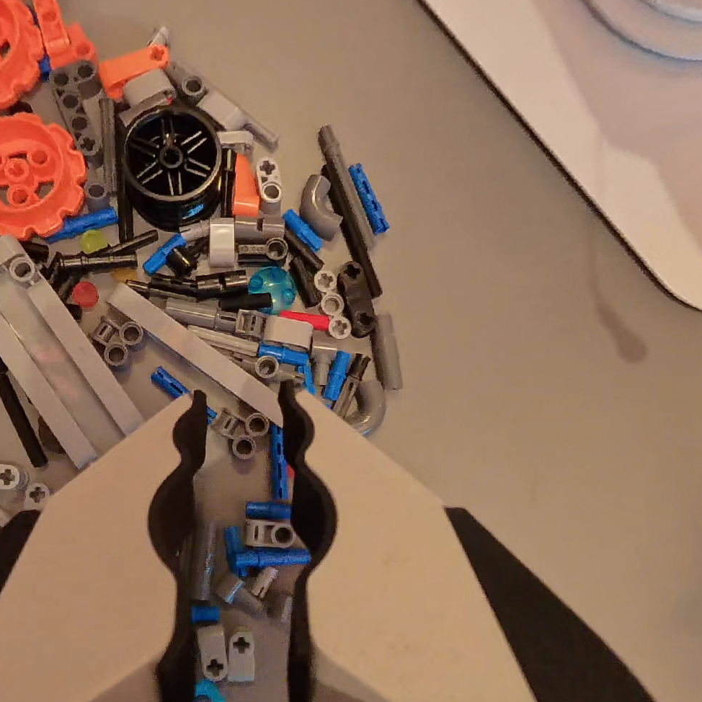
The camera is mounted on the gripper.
How far does the camera sit from point 329,104? Reply in plain English.
Answer: In camera coordinates, point 329,104 has a depth of 21.7cm.
What's the straight distance from point 329,104 over to point 530,412? Reply in plain English.
Answer: Going straight from point 329,104 to point 530,412 covers 12.4cm.
How far is it from point 582,612 over to point 480,233? Reply in plain English.
Answer: The 3D distance between point 582,612 and point 480,233 comes to 12.9cm.
Report the depth value at point 556,520. Reply in plain English.
Answer: In this image, the depth of point 556,520 is roughly 19.7cm.
For this image, determine the depth of point 530,412. Reply in plain English.
Answer: Along the camera's viewing axis, point 530,412 is 20.4cm out.
What's the 3D distance point 556,520 to point 329,427? Reply in plain English.
Answer: The distance separating point 556,520 and point 329,427 is roughly 11.5cm.
i need the depth for point 498,432
Reply in plain English.
Answer: Along the camera's viewing axis, point 498,432 is 20.0cm out.
Can you tell how far point 480,233 is from the camera? Reply in plain English.
Answer: The range from the camera to point 480,233 is 21.7cm.
